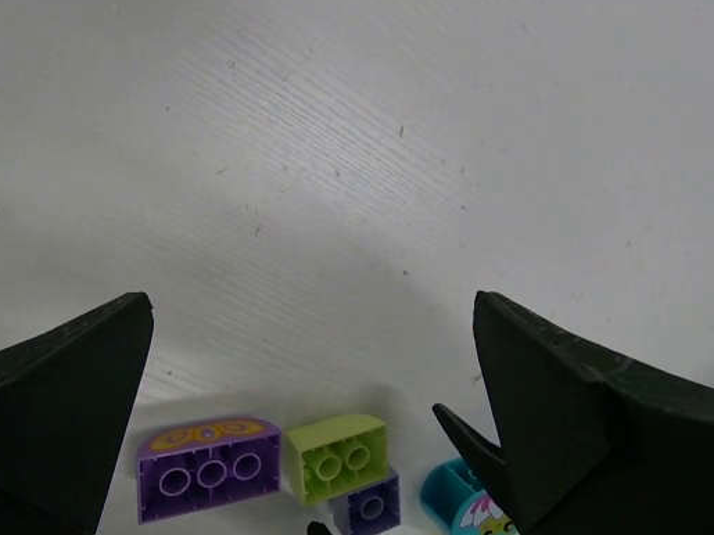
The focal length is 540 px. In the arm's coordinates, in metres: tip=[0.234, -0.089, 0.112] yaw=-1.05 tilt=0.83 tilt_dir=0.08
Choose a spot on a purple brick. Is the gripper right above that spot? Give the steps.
Purple brick: at (197, 466)
Where the gripper would land: (218, 249)
Offset right in the image ~ -0.017 m
Offset up in the image ~ -0.092 m
Image right, in the arm's axes = (cos(yaw), sin(yaw)) = (cos(-1.05), sin(-1.05)) = (0.498, -0.867)
Image up, in the arm's axes = (-sin(yaw), cos(yaw)) = (0.867, 0.498)
Move = offset right * image right + offset up * image up = -0.017 * (0.498, -0.867) + (-0.092) * (0.867, 0.498) = (-0.088, -0.031) m
New position = tip + move = (0.234, -0.089) + (-0.088, -0.031) = (0.146, -0.120) m
Length of the move = sqrt((-0.088)**2 + (-0.031)**2) = 0.093 m
Lined up (within 0.02 m)? 0.093 >= 0.02, so no
